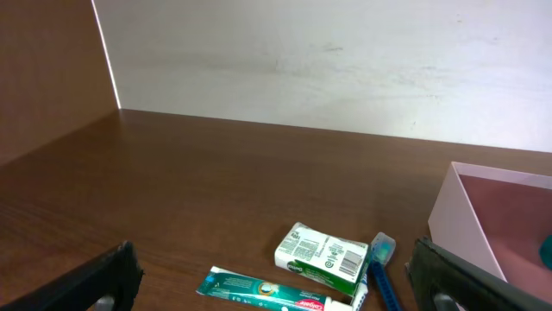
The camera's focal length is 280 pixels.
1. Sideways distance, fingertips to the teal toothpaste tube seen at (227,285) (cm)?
Left: 4.7 cm
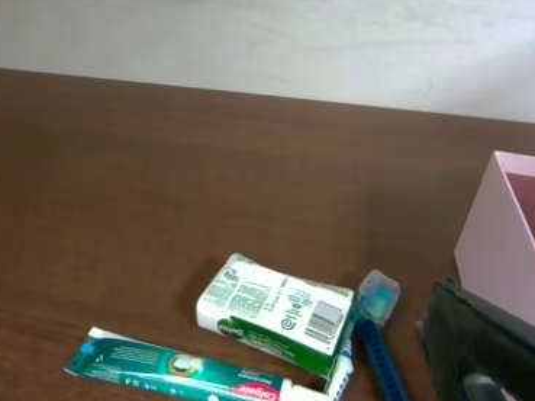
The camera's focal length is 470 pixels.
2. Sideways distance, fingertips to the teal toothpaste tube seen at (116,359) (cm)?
Left: 4.7 cm
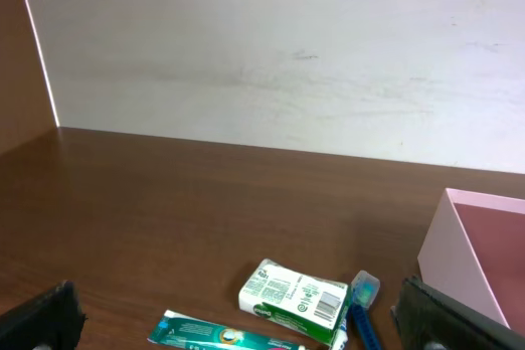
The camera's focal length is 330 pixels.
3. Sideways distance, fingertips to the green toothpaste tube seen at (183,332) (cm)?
Left: 4.7 cm
